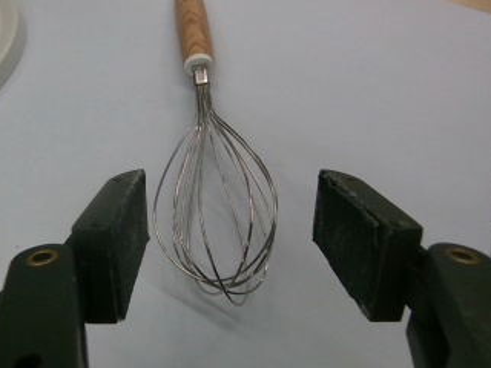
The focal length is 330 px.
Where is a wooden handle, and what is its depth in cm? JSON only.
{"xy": [194, 48], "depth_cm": 21.9}
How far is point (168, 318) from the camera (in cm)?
15.8
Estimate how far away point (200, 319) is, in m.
0.158
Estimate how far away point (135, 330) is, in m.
0.155
